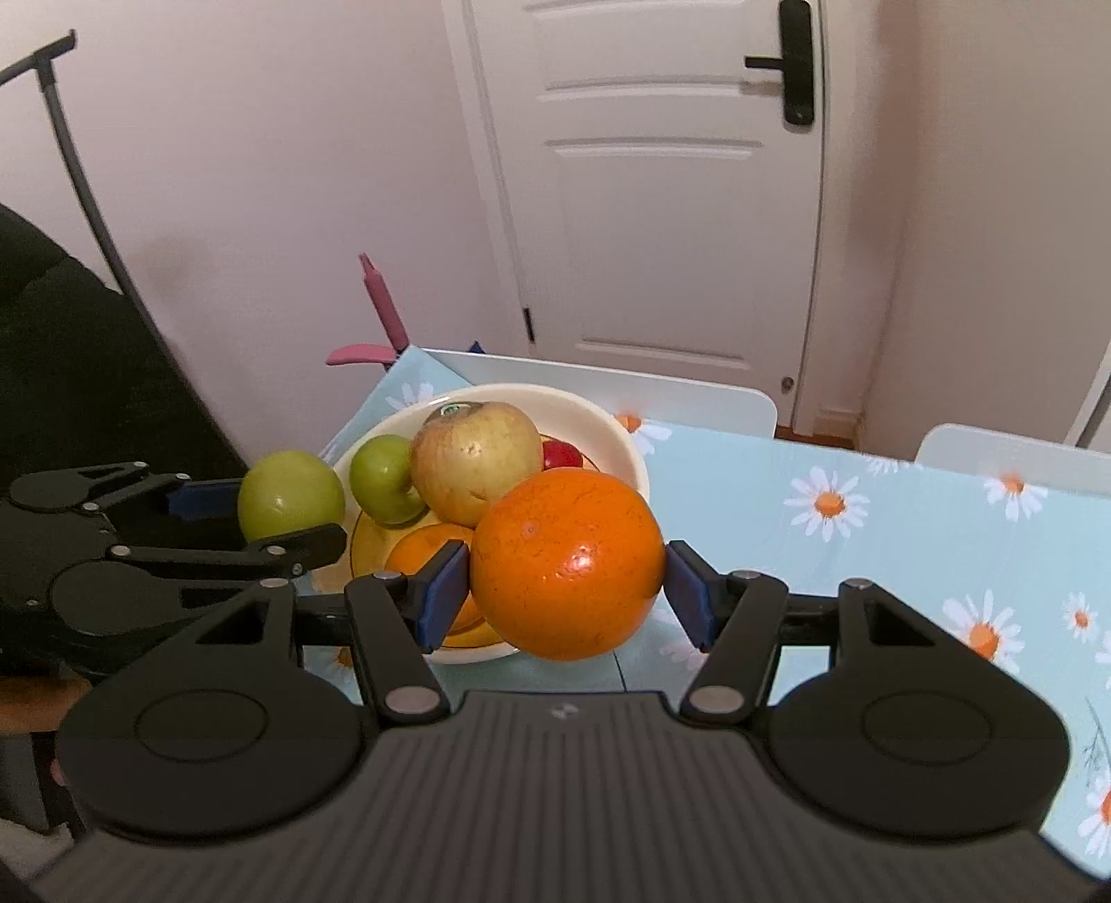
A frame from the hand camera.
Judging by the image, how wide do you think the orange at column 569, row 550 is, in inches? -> 1.9 inches
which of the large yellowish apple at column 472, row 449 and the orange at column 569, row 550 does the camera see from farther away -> the large yellowish apple
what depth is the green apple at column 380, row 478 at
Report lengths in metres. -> 0.281 metres
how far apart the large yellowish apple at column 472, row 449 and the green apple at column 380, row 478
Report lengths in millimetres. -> 72 millimetres
